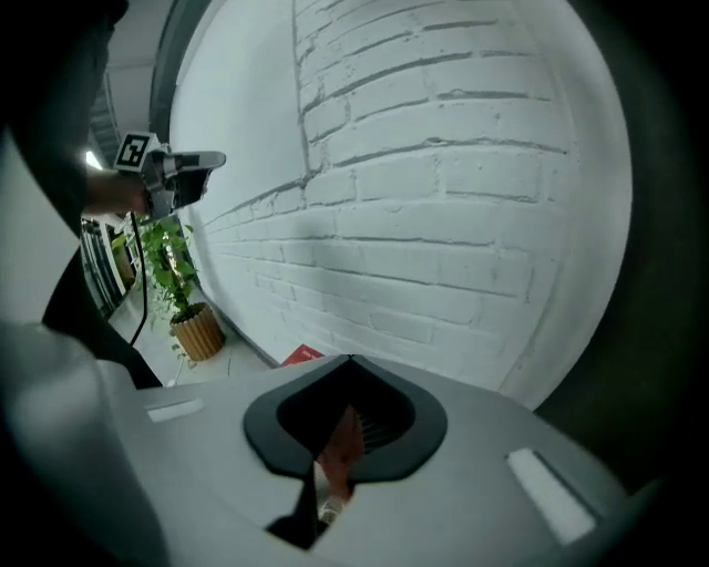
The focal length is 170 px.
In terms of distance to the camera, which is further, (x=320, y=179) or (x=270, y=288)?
(x=270, y=288)

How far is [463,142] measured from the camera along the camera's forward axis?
0.143 m

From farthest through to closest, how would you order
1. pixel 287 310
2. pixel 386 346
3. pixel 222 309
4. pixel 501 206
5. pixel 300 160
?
pixel 222 309
pixel 287 310
pixel 386 346
pixel 300 160
pixel 501 206

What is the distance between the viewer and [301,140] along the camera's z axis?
0.244m

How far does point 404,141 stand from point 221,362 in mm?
1714

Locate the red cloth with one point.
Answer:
(338,437)

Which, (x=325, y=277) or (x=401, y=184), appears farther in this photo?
(x=325, y=277)

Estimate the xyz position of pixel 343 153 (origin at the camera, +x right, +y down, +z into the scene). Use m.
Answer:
(-0.017, -0.200, 0.224)

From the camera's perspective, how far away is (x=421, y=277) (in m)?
0.247

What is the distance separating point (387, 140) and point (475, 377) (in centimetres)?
42.0

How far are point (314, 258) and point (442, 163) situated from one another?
0.290m

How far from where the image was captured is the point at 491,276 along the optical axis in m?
0.190

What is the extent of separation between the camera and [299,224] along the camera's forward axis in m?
0.337

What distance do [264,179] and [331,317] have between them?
373 mm

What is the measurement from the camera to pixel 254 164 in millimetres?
329

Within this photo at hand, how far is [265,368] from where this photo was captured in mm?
1067

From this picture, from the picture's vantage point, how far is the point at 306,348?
42.8 centimetres

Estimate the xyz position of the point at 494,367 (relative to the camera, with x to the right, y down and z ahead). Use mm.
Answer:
(244, 149, 223)
